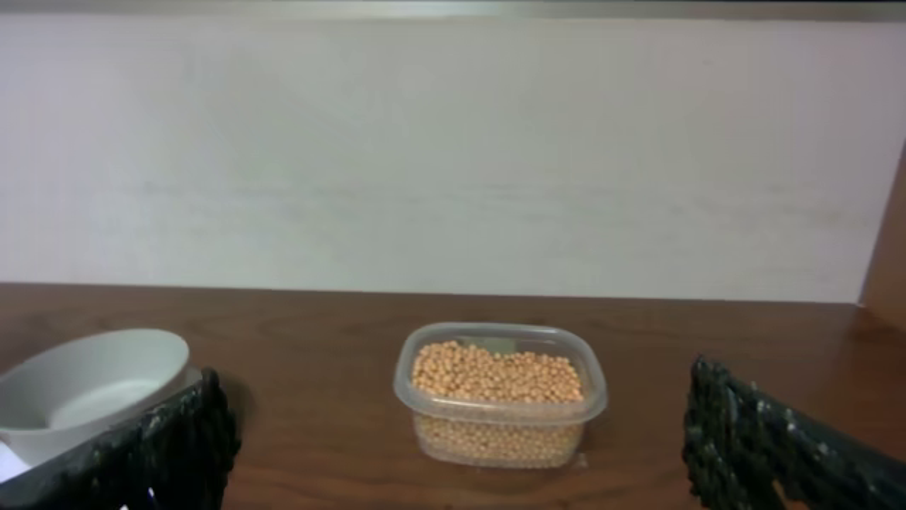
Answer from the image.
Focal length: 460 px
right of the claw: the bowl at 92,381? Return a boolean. false
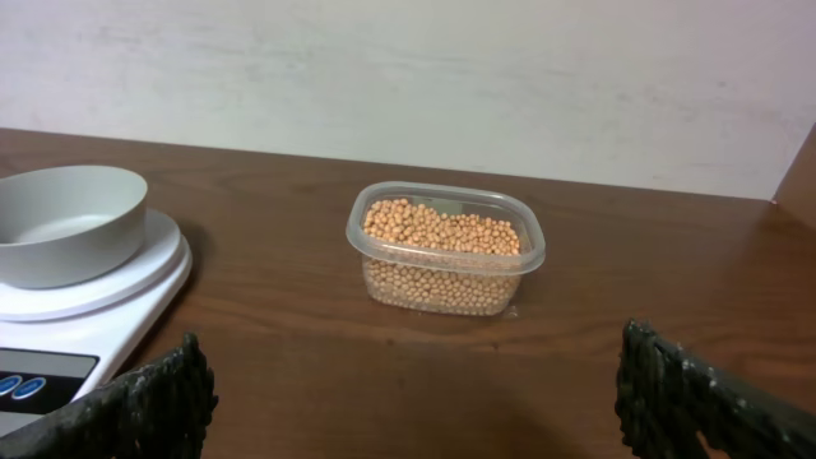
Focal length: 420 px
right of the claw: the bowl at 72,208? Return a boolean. false
